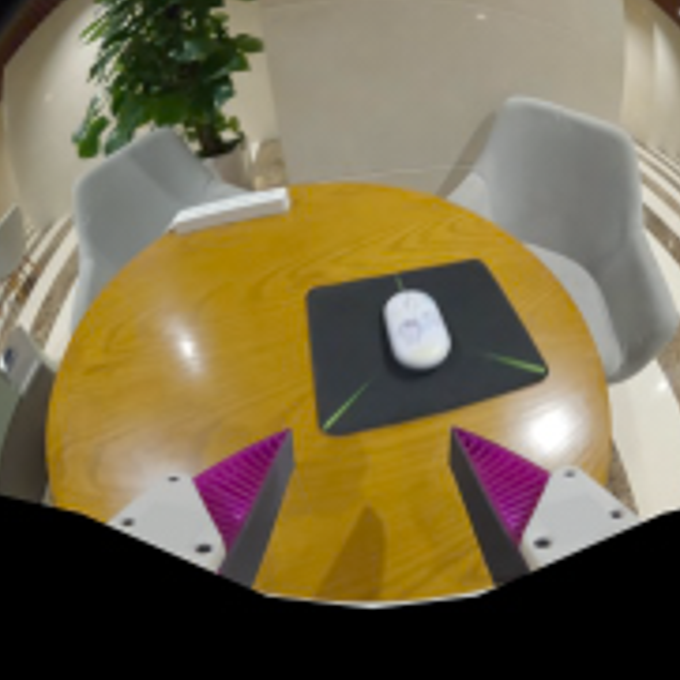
* **measured distance the spot at (403, 77) to the spot at (317, 351) (centimetres):** 88
* **the spot at (621, 137) → the spot at (148, 174) length (centimetres):** 159
* **the spot at (148, 174) depth from viewpoint (centimetres):** 92
